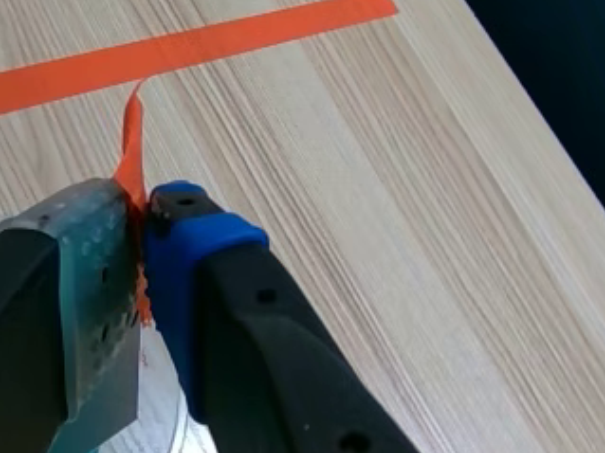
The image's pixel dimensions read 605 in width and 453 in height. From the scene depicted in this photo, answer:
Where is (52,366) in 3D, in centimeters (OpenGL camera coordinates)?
(-3.5, -2.0, -10.1)

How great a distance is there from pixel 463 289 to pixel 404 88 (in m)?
0.119

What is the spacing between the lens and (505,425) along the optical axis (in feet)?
1.214

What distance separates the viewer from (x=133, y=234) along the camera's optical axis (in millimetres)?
125

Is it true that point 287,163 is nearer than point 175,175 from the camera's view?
No

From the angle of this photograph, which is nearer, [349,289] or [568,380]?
[349,289]

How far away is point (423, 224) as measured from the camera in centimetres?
39.5

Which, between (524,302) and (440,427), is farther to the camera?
(524,302)

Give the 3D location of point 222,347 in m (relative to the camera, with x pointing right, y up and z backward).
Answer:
(-0.010, -0.015, -0.095)

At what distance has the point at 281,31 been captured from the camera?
0.400 m

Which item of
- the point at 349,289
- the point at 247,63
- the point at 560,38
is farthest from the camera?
the point at 560,38

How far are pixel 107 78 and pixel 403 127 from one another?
0.166 m

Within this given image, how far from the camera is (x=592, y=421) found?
1.309 feet

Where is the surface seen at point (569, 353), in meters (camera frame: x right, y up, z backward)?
(0.139, -0.066, -0.410)

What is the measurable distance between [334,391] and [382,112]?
13.71 inches

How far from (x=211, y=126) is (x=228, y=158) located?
0.059ft

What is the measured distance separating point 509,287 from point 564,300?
0.125ft

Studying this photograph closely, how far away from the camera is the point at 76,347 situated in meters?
0.107

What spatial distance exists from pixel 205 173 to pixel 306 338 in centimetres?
26.3

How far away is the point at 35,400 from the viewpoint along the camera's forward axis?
95 millimetres

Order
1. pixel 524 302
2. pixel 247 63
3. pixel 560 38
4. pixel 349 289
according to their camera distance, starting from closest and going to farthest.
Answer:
1. pixel 349 289
2. pixel 247 63
3. pixel 524 302
4. pixel 560 38

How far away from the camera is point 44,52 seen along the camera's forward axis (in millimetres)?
324

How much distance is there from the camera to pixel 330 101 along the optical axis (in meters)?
0.397
